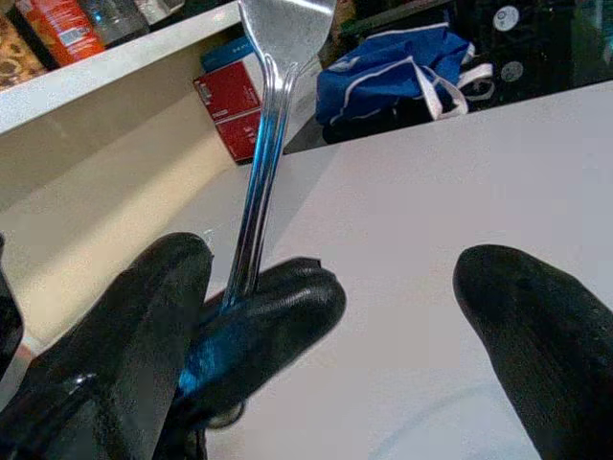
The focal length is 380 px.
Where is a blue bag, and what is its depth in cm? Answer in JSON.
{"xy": [414, 62], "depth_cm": 72.6}
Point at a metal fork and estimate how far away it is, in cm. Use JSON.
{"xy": [288, 31], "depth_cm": 11.7}
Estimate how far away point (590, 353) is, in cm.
6.1
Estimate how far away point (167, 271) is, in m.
0.079
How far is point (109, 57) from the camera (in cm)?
49.1
